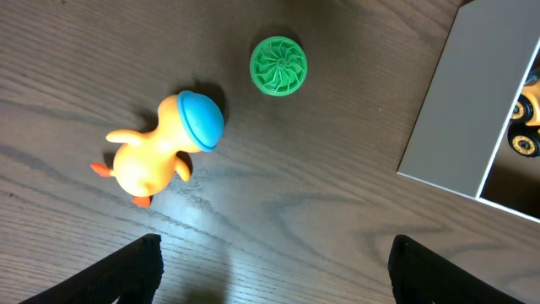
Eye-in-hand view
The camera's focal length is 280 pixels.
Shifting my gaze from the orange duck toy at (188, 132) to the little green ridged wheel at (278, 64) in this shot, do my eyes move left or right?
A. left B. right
B
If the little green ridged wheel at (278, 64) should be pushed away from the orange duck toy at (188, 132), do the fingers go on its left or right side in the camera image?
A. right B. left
B
